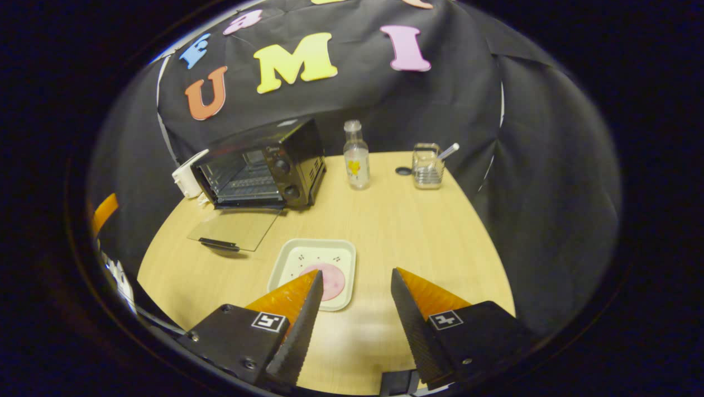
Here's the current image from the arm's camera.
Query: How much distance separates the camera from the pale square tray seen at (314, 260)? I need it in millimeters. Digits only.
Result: 300
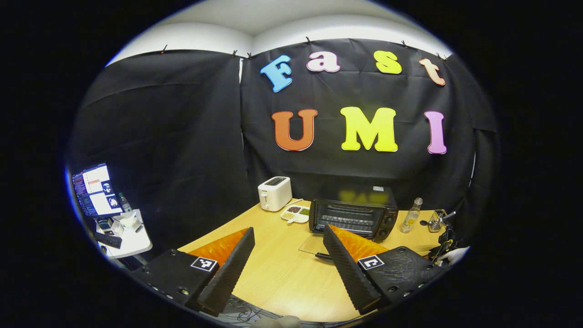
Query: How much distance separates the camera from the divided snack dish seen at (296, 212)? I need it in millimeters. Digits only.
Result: 738
